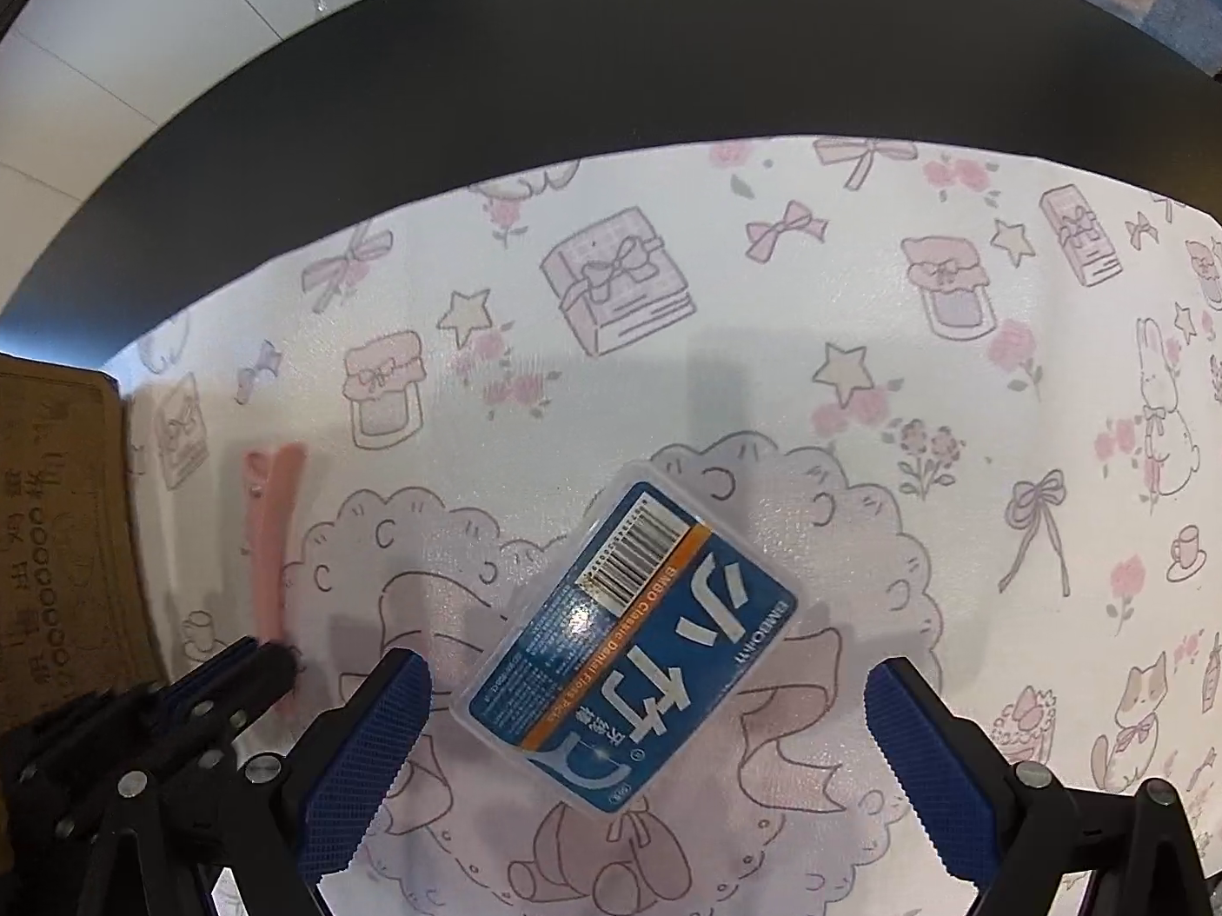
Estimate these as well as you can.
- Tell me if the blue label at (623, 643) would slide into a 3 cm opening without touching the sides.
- Nope.
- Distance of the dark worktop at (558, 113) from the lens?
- About 14.5 cm from the camera.
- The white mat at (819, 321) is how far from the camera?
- The depth is 14.2 cm.
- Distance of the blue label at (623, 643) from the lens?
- Looks like 14.7 cm.
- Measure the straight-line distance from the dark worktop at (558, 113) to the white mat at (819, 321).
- ~11.3 cm
